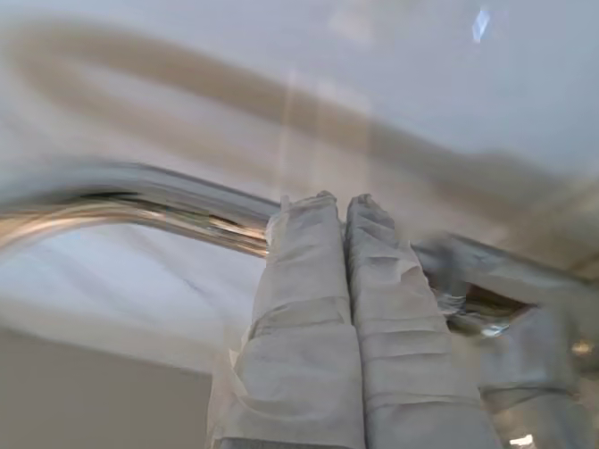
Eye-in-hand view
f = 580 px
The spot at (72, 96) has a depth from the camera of 0.278 m.
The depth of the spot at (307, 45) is 0.238 m.
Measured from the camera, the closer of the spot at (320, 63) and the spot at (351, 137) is the spot at (320, 63).
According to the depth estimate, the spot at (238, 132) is 0.289 m from the camera.
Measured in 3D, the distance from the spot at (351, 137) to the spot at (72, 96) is 0.137 m.
